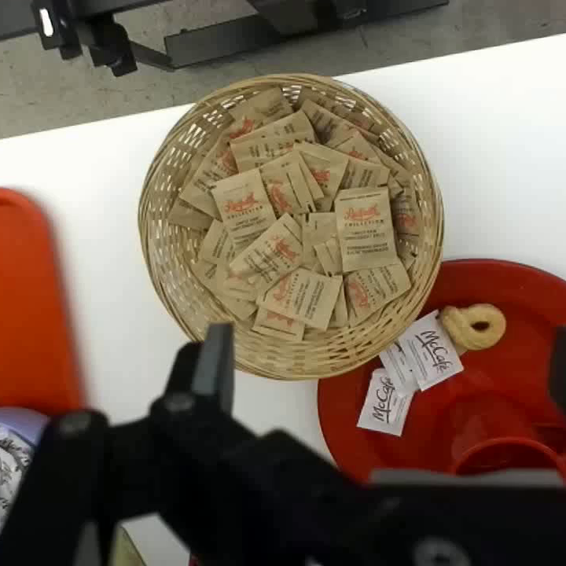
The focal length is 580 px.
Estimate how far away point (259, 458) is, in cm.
9.3
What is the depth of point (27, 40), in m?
1.410
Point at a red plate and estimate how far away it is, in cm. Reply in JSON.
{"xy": [540, 301], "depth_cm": 48.5}
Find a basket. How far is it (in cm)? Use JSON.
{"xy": [333, 350], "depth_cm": 46.1}
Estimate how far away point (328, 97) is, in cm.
41.6
